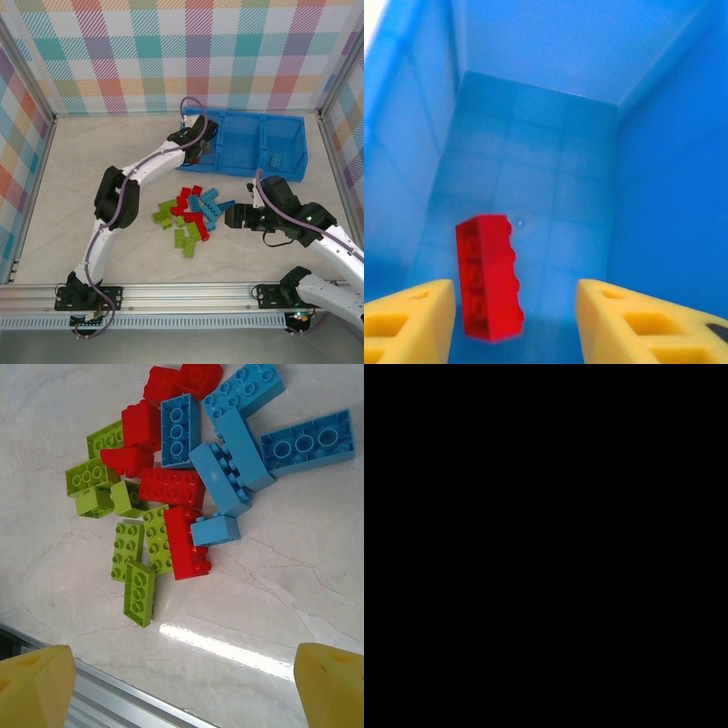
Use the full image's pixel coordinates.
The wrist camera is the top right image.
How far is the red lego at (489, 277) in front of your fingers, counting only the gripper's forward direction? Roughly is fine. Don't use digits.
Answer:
Four centimetres
